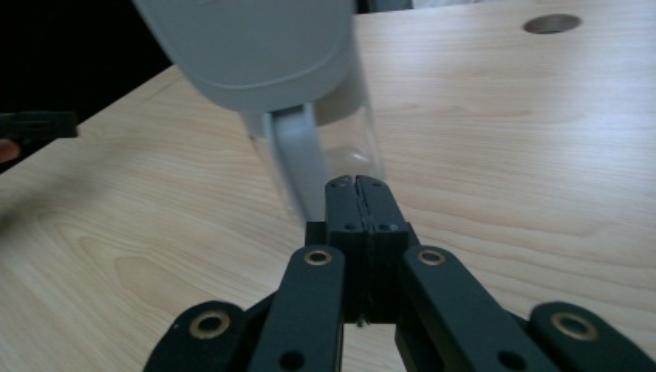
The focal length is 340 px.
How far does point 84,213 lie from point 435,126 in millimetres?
318

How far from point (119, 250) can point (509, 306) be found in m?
0.259

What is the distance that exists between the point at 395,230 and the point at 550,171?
171mm

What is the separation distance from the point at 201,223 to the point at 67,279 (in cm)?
10.4

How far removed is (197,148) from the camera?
0.340 meters

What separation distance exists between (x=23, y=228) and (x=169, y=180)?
0.146 m

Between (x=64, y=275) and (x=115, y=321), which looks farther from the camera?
(x=64, y=275)

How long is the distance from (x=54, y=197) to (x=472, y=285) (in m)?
0.415

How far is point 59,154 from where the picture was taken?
0.425m

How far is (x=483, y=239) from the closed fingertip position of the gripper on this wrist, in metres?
0.103

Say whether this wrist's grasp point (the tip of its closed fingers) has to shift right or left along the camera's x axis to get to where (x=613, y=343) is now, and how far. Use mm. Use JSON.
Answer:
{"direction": "right", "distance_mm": 35}

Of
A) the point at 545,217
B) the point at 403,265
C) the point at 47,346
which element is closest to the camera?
the point at 403,265

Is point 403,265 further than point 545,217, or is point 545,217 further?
point 545,217

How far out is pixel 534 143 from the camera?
22.2 centimetres

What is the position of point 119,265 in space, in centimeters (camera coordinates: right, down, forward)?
(-14.9, 5.7, 23.9)

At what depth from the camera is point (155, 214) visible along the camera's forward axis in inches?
10.82

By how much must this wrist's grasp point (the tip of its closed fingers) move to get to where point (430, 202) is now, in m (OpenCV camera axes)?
(0.055, 0.004, 0.095)

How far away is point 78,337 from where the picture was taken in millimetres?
202

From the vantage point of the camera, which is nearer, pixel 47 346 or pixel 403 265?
pixel 403 265

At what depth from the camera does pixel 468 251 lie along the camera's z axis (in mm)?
176

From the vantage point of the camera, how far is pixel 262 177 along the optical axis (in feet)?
0.896

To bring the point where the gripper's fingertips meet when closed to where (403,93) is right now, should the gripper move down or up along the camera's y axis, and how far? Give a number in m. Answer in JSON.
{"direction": "up", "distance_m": 0.092}

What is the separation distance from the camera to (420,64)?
34.9cm

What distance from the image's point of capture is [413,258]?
72 millimetres

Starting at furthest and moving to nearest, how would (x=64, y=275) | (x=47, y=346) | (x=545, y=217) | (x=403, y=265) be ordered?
(x=64, y=275), (x=47, y=346), (x=545, y=217), (x=403, y=265)

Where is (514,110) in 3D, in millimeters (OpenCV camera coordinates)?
(141, -56, 252)

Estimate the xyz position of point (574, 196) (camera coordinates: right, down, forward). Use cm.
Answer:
(13.7, 0.6, 18.4)
